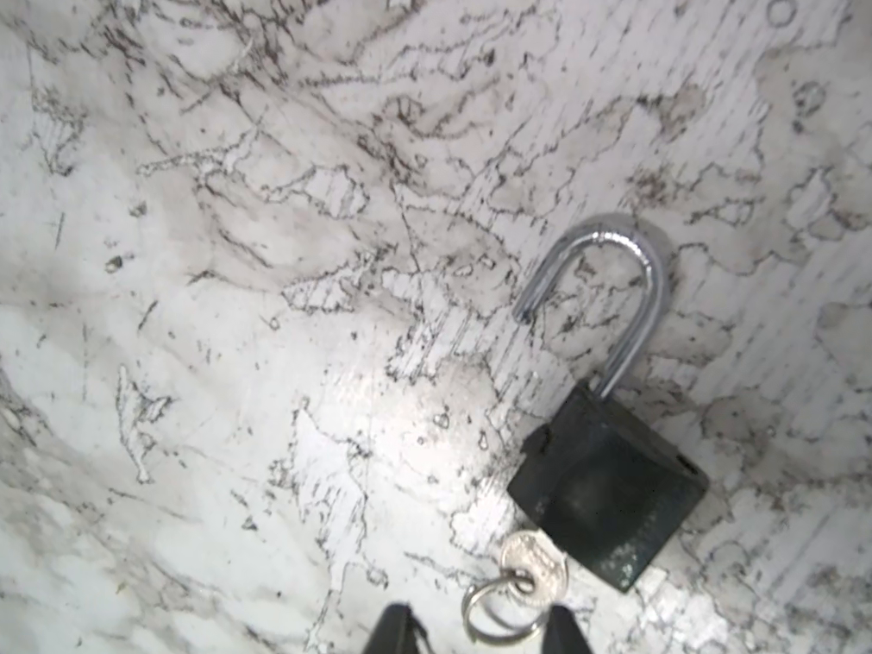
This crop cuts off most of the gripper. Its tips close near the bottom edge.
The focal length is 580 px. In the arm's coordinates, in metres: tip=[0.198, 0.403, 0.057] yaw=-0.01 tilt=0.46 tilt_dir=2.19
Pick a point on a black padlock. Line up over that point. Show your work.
Black padlock: pixel (606, 496)
Going straight down, the gripper lands at: (526, 524)
Offset right in the picture: about 0.019 m
Offset up in the picture: about 0.013 m
Picture right, in the arm's axes = (cos(yaw), sin(yaw)) = (cos(-0.01), sin(-0.01)) = (1.000, -0.010)
Picture up, in the arm's axes = (-sin(yaw), cos(yaw)) = (0.010, 1.000)
Move = offset right * picture right + offset up * picture up = 0.019 * (1.000, -0.010) + 0.013 * (0.010, 1.000) = (0.019, 0.013) m
Goal = tip + move = (0.198, 0.403) + (0.019, 0.013) = (0.217, 0.416) m
Length of the move = sqrt(0.019^2 + 0.013^2) = 0.023 m
Lined up before moving (within 0.02 m)? 0.023 >= 0.02, so no
